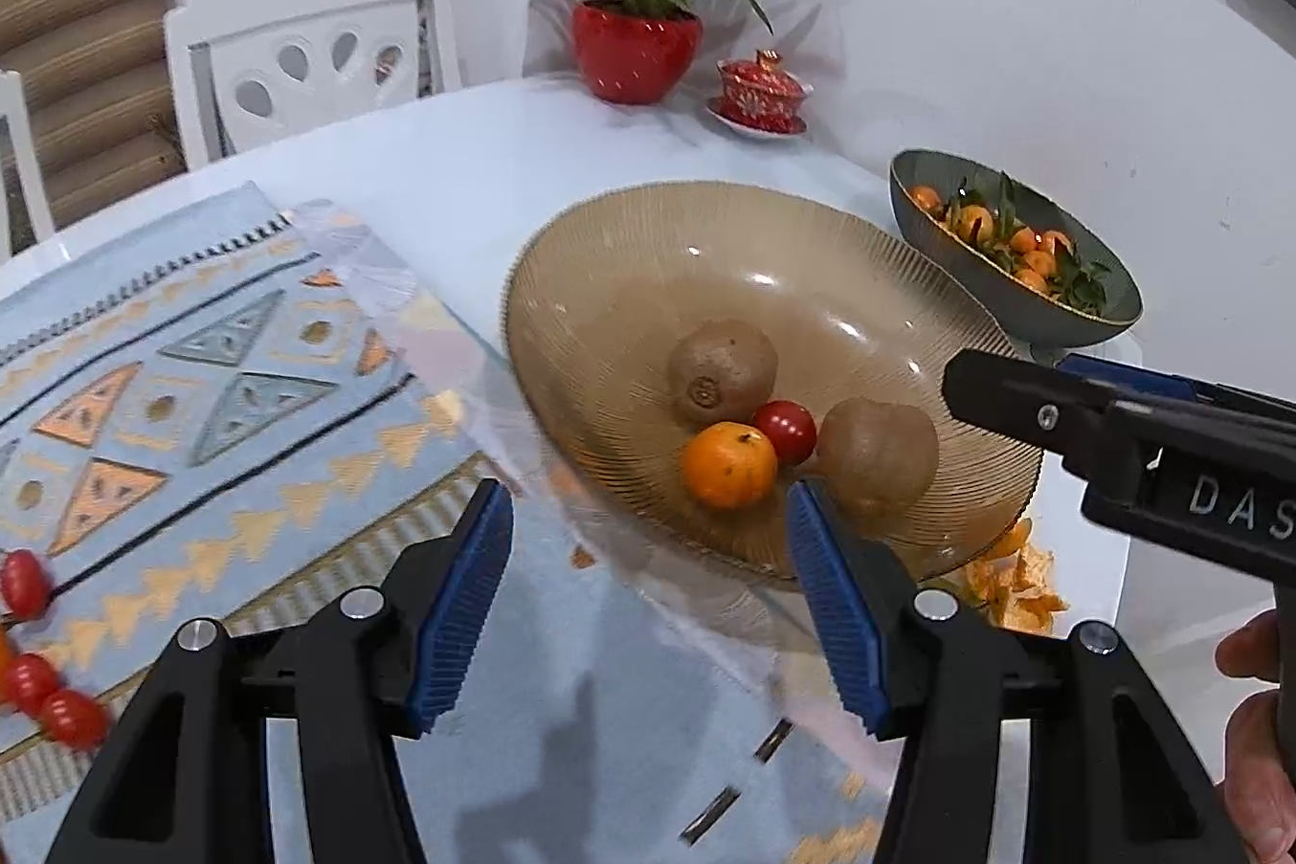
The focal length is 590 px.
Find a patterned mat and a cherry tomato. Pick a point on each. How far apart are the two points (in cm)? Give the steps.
Patterned mat: at (215, 354), depth ≈ 26.2 cm
Cherry tomato: at (785, 428), depth ≈ 27.7 cm
Difference in the image plane ≈ 30.4 cm
Depth difference = 27.7 − 26.2 = 1.5 cm
Distance = √(difference in the image plane² + depth difference²) = √(30.4² + 1.5²) = 30.4 cm
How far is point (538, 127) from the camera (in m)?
0.577
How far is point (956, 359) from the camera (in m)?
0.136
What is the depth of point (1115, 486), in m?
0.071
